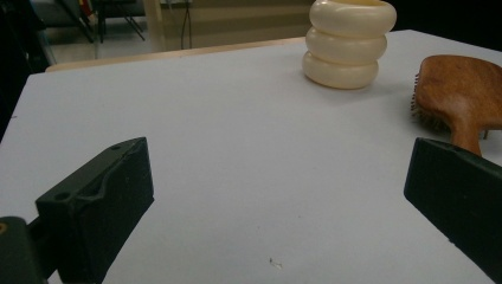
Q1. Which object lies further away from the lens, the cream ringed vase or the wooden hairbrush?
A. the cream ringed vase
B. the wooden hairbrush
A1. A

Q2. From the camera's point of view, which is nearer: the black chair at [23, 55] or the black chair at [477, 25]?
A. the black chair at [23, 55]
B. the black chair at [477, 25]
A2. B

